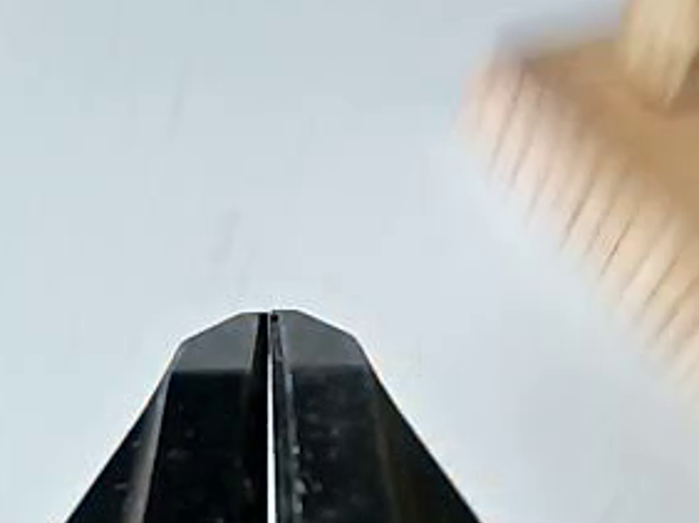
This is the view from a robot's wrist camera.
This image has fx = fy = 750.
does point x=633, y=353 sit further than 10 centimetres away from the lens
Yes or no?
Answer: Yes
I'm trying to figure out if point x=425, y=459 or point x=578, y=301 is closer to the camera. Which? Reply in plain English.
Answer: Point x=425, y=459, I think.
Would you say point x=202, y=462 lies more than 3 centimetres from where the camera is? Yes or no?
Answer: Yes
